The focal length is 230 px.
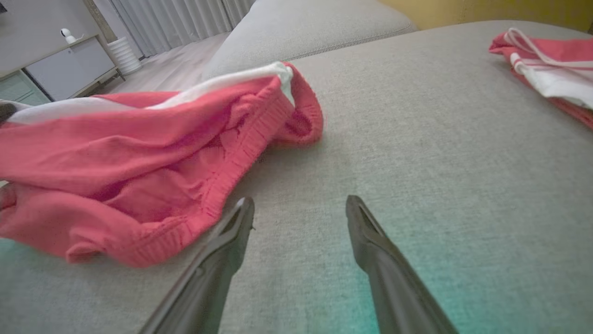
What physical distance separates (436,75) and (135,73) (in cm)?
336.0

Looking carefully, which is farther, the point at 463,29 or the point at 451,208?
the point at 463,29

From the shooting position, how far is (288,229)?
0.134m

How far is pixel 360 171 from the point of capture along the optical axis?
0.148 metres

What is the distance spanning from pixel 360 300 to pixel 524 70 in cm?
20.9

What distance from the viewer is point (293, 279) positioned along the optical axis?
0.118m

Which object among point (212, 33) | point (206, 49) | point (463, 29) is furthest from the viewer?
point (212, 33)

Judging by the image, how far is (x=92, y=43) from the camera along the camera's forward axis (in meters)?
2.136

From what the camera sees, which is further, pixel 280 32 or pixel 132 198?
pixel 280 32

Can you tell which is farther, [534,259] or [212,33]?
[212,33]

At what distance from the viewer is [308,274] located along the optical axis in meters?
0.117

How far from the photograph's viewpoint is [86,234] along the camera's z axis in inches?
4.78

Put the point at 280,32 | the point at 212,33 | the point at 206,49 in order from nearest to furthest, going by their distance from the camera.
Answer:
the point at 280,32
the point at 206,49
the point at 212,33

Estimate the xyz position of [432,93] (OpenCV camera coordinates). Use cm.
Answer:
(11.2, -7.8, 18.8)

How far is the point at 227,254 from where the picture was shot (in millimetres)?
77

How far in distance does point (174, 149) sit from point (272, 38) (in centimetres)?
55.7

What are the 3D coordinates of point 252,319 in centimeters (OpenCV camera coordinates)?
(-2.3, 6.7, 11.4)

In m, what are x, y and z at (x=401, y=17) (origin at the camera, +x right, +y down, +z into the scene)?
(0.238, -0.386, 0.513)

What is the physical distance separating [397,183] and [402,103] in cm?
8.7

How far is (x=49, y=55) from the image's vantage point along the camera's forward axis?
1.725 metres

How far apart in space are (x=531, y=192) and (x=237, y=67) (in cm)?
57.3

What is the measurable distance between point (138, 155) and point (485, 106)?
9.53 inches

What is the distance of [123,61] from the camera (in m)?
2.588
